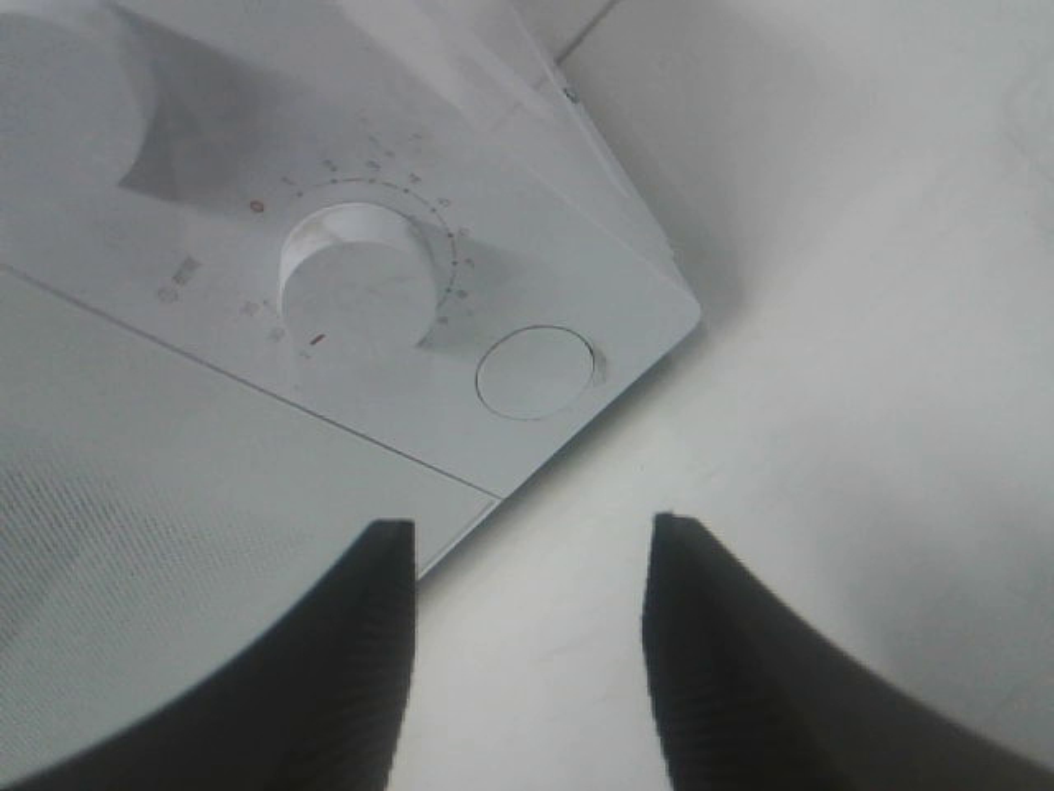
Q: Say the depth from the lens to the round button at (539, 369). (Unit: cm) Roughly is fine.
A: 24
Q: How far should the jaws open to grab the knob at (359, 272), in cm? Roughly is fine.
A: 4
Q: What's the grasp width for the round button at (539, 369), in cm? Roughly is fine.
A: 3
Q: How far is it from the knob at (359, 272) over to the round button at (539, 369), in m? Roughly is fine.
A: 0.07
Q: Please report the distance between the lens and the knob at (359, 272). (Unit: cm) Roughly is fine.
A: 19
